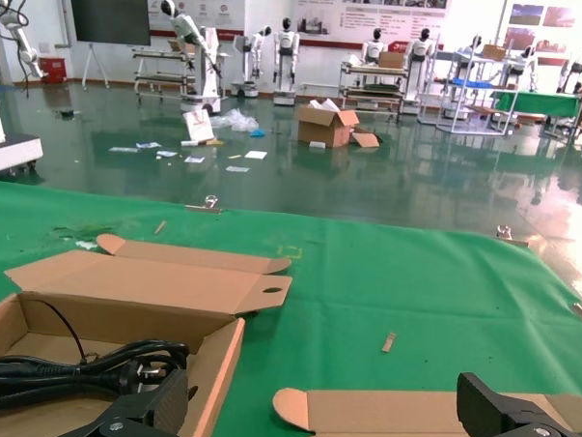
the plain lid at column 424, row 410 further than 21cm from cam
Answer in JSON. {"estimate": true}
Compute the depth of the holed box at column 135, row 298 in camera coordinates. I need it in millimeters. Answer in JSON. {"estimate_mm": 411}
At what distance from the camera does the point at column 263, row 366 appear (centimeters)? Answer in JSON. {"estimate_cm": 40.2}
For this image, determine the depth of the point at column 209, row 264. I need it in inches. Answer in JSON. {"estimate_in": 22.8}
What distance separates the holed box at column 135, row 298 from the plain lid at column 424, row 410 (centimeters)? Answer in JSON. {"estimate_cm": 31.6}
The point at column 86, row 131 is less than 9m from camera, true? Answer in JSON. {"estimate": true}
